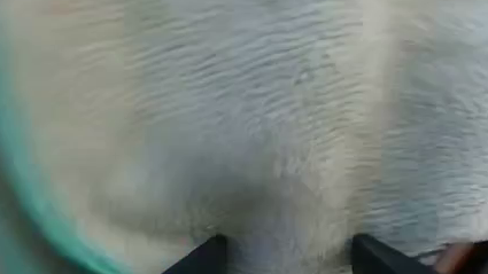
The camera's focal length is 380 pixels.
depth from camera for the pale sage towel at (281, 250)
Answer: 118mm
